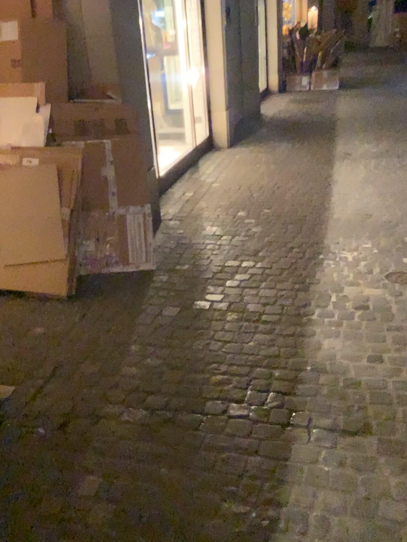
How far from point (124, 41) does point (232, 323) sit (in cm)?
200

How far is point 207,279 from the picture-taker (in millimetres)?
3516

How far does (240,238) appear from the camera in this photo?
418cm

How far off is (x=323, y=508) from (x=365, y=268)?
6.67 ft

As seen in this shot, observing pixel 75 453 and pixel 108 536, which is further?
pixel 75 453

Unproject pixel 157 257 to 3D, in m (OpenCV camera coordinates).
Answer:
(-0.30, -0.09, 3.91)

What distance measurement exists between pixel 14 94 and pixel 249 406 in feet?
8.10

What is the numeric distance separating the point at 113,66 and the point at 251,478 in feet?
9.21

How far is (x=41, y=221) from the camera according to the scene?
3.32 m

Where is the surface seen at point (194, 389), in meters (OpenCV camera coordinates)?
(-0.04, 0.49, 2.42)

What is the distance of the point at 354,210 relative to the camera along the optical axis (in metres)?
4.66

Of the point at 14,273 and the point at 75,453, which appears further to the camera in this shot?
the point at 14,273

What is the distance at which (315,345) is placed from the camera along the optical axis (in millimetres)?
2705

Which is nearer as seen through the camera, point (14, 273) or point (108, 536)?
point (108, 536)

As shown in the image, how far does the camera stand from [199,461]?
6.56 feet

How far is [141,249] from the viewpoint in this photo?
3.72 meters

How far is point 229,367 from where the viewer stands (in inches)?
101

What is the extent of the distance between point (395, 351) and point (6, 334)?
1.87 m

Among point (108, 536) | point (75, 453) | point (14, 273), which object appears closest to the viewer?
point (108, 536)

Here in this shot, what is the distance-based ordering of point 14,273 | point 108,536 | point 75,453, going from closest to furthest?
point 108,536
point 75,453
point 14,273

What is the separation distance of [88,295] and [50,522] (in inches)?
67.9

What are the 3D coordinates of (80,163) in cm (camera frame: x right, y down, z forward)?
(-72, -63, 352)

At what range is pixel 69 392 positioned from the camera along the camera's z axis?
2.45 m
